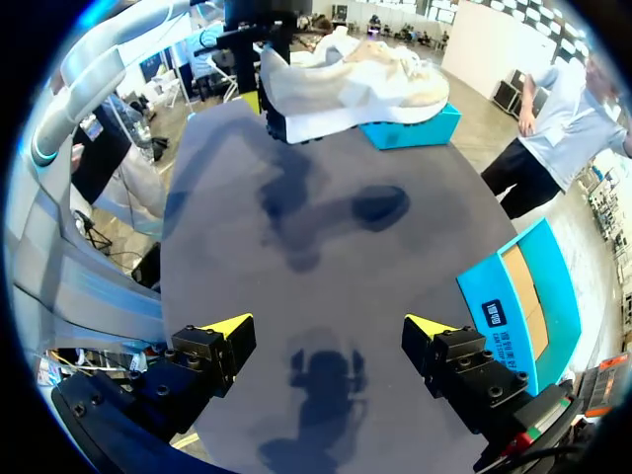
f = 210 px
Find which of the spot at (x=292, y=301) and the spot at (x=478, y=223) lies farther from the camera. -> Measured from the camera, the farther of the spot at (x=292, y=301) and the spot at (x=478, y=223) is the spot at (x=478, y=223).
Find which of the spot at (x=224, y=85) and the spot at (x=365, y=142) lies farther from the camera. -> Measured from the camera, the farther of the spot at (x=224, y=85) and the spot at (x=365, y=142) is the spot at (x=224, y=85).
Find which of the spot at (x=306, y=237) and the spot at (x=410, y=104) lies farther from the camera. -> Measured from the camera, the farther of the spot at (x=306, y=237) and the spot at (x=410, y=104) is the spot at (x=306, y=237).
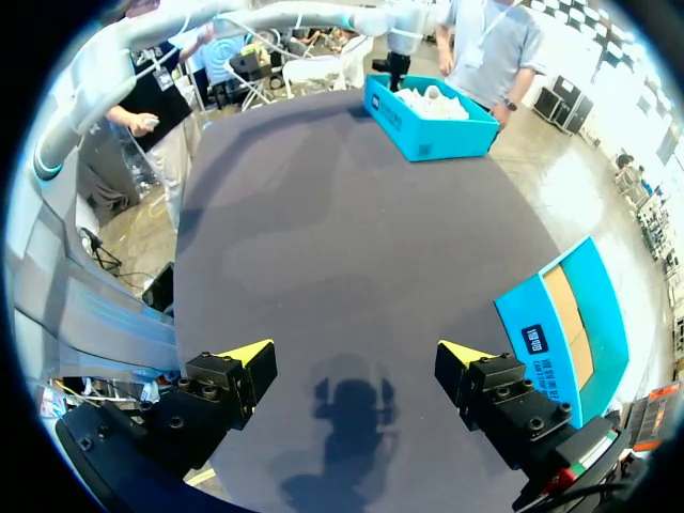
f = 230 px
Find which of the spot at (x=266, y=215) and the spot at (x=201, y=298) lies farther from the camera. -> Measured from the camera, the farther of the spot at (x=266, y=215) and the spot at (x=201, y=298) is the spot at (x=266, y=215).
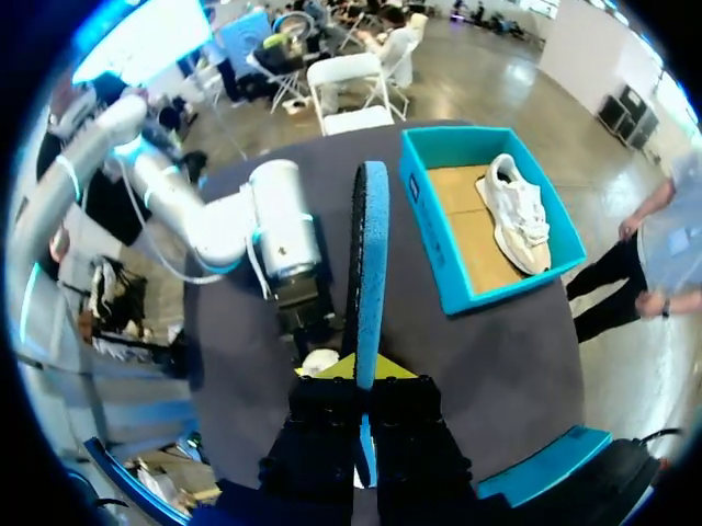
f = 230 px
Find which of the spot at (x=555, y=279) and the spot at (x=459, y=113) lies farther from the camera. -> Measured from the camera, the farther of the spot at (x=555, y=279) and the spot at (x=459, y=113) is the spot at (x=459, y=113).
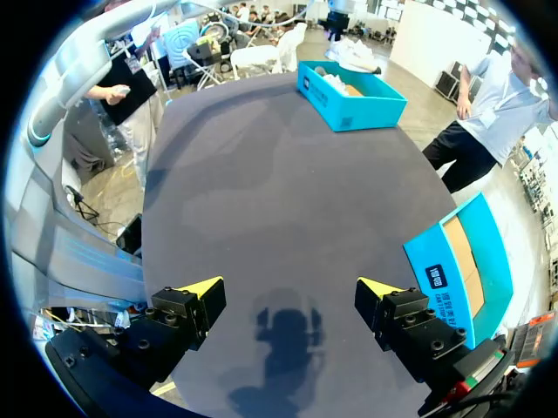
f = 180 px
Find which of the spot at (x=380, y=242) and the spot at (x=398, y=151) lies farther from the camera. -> Measured from the camera, the farther of the spot at (x=380, y=242) and the spot at (x=398, y=151) is the spot at (x=398, y=151).
